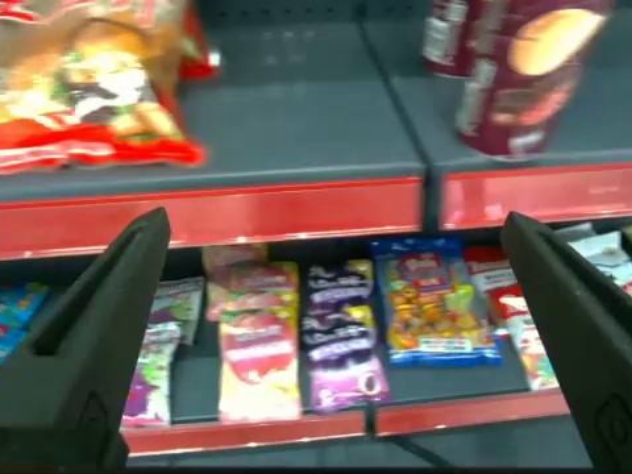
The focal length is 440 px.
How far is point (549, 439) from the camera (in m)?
0.95
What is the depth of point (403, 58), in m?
0.43
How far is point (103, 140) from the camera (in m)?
0.30
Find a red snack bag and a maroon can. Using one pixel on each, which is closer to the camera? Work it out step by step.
Red snack bag: pixel (77, 104), depth ≈ 29.2 cm
Maroon can: pixel (536, 37), depth ≈ 24.8 cm
Depths: 24.8 < 29.2
Closer to the camera: maroon can
